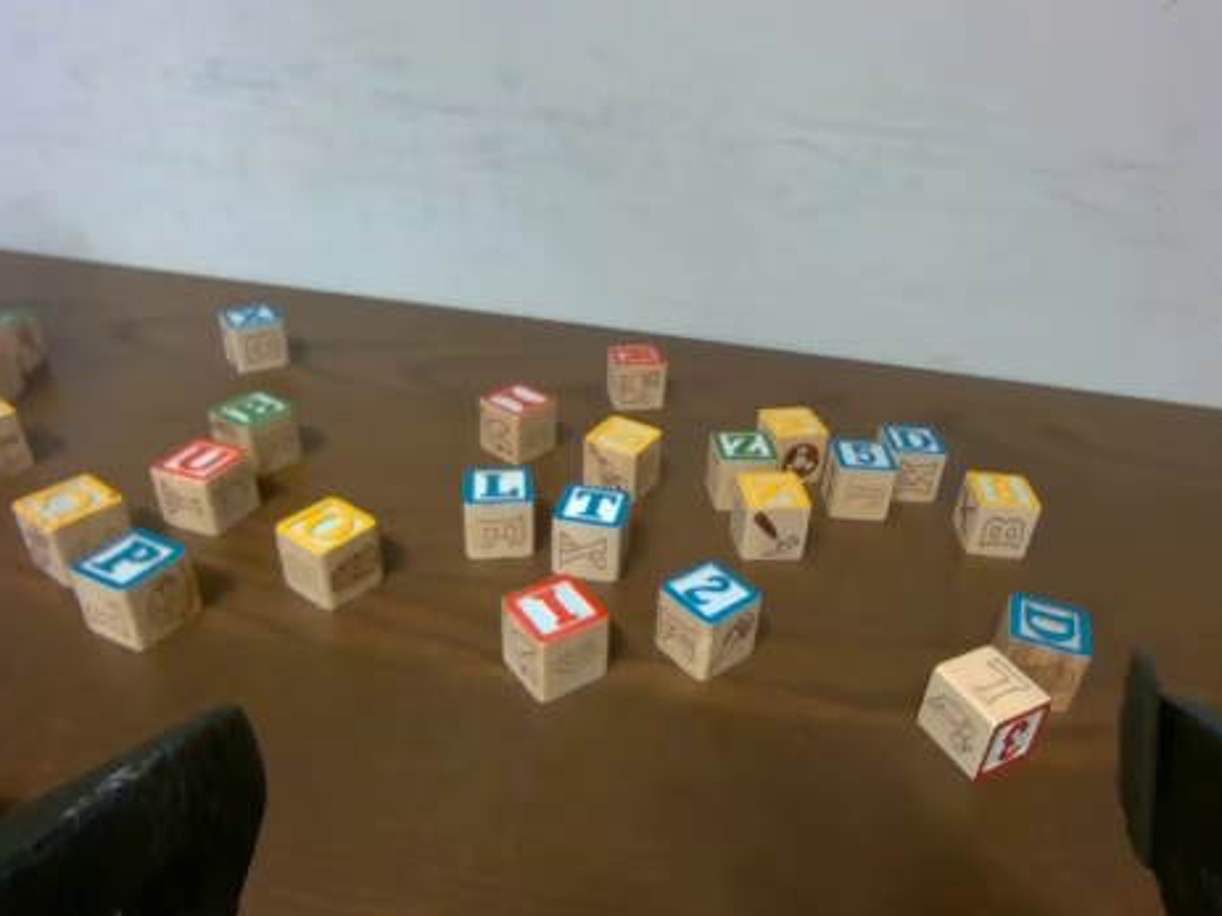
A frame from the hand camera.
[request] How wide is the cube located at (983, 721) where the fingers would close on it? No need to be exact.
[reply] Approximately 45 millimetres.
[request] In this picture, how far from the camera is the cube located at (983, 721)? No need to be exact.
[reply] Approximately 294 millimetres.
